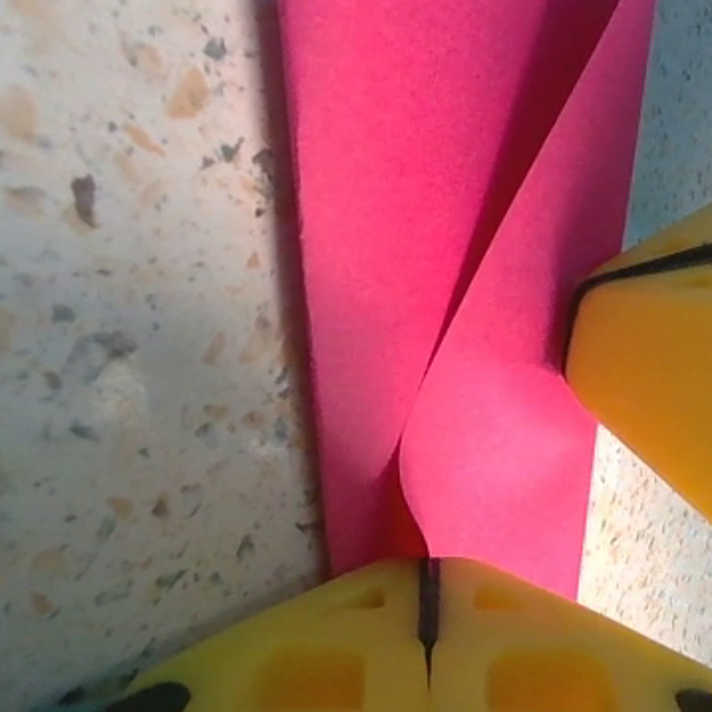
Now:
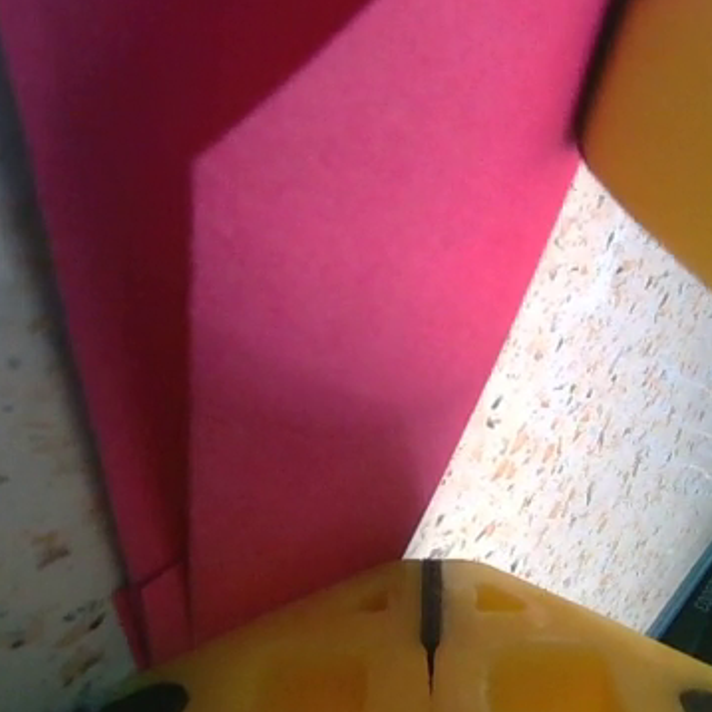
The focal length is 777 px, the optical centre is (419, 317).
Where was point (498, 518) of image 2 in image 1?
out of view
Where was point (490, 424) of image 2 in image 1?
hidden
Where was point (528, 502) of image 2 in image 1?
out of view
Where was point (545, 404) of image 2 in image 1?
hidden
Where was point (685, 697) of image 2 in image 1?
on the gripper
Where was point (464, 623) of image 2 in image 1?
on the gripper
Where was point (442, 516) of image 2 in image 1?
out of view
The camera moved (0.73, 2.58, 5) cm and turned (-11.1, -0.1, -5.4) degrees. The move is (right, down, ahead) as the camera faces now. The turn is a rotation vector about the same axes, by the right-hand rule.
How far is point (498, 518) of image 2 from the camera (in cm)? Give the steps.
Match in image 1: out of view, so can't triangulate
Depth by eye ≈ 11.8 cm
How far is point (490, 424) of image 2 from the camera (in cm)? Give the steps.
Match in image 1: hidden, so can't triangulate
Depth by eye ≈ 10.3 cm
